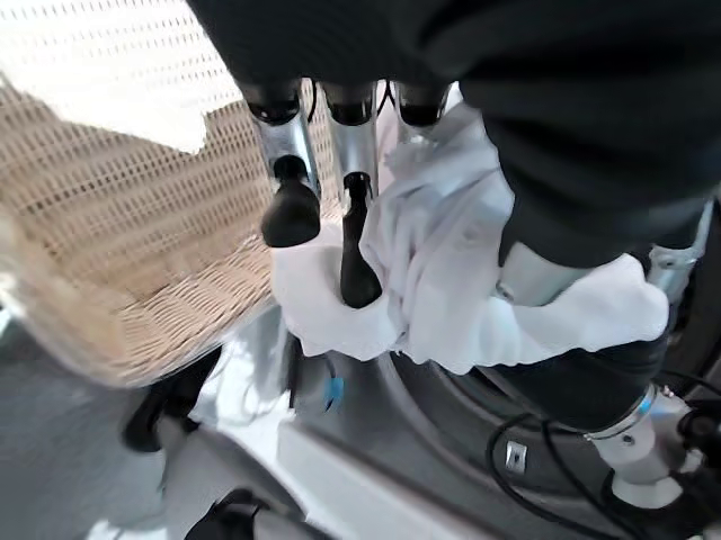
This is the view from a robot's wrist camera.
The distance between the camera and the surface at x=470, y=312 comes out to 0.118 m.
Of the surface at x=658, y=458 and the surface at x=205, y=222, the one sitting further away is the surface at x=205, y=222.
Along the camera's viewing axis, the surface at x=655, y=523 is 0.229 m out.
